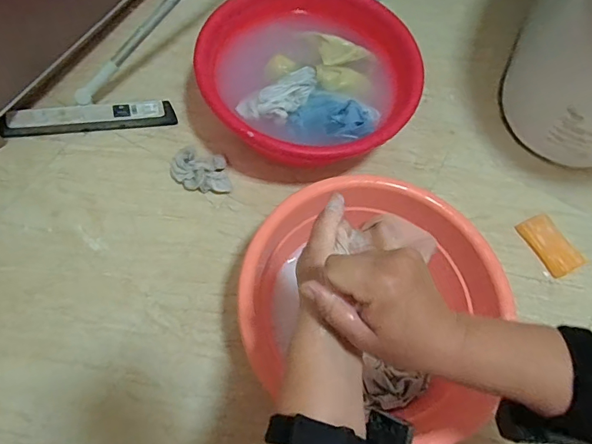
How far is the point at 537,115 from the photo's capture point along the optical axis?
0.77 m

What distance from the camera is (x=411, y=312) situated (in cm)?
31.8

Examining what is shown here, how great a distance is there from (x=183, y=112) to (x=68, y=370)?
45.6 centimetres

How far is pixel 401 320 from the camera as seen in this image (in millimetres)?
316

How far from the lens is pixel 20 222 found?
2.175 feet

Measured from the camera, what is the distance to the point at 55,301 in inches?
24.29

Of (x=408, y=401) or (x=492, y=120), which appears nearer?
(x=408, y=401)

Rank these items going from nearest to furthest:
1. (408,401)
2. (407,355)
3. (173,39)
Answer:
(407,355) → (408,401) → (173,39)

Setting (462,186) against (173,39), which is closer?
(462,186)

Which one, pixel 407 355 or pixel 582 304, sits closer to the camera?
pixel 407 355

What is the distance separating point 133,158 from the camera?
723 millimetres

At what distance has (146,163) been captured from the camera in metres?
0.72

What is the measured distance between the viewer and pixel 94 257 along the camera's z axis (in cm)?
65.1

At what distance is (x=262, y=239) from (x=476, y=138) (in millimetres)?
493

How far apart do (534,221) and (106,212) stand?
706mm

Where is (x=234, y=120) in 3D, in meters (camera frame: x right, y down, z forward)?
(-0.091, -0.150, 0.621)

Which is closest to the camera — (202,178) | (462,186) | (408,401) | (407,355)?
(407,355)

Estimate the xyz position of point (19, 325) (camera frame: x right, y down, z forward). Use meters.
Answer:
(-0.399, 0.149, 0.600)

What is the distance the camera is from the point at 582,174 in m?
0.81

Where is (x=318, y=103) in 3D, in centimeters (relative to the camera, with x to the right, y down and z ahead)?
(3.6, -19.7, 70.7)

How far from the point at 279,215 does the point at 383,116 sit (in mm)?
270

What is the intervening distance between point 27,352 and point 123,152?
0.34 meters

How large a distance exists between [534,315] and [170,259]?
570 millimetres
